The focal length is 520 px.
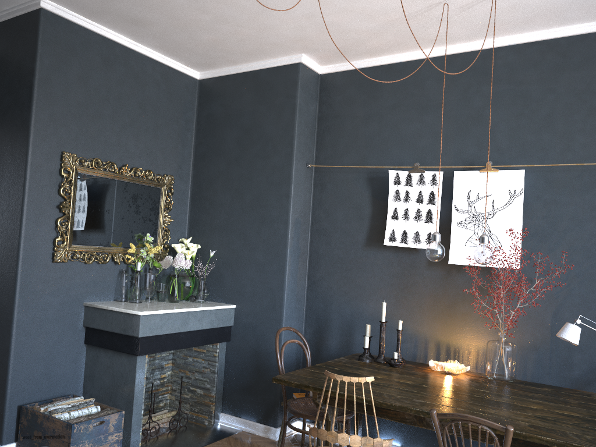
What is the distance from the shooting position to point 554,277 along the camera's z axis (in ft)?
9.87

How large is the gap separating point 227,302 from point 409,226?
5.37 ft

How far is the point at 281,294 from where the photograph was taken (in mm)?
4038

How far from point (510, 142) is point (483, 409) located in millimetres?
1848

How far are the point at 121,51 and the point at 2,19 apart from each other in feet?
2.68

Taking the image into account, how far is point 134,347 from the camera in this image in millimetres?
3492

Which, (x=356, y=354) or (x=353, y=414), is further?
(x=356, y=354)

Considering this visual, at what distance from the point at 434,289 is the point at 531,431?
1551 mm

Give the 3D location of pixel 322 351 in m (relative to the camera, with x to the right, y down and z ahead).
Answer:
(0.19, 0.96, 4.15)

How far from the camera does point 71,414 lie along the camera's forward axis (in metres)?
3.24

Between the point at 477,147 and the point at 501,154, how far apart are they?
0.56 ft

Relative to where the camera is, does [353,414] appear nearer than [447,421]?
No

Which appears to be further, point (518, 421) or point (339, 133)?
point (339, 133)

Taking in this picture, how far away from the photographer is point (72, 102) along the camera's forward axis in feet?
12.0

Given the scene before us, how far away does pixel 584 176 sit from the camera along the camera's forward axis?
325 centimetres

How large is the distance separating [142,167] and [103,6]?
4.02 ft

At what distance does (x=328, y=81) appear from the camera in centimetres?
430

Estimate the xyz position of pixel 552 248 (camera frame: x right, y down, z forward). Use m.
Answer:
(1.63, 0.11, 3.31)

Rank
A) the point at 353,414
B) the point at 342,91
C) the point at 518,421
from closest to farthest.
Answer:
1. the point at 518,421
2. the point at 353,414
3. the point at 342,91

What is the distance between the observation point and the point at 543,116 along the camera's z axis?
3400 mm

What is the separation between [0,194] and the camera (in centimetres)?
353

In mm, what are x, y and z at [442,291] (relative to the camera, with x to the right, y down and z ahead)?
(1028, 423, 3669)

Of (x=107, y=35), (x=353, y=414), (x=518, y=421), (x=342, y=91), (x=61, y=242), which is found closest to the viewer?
(x=518, y=421)
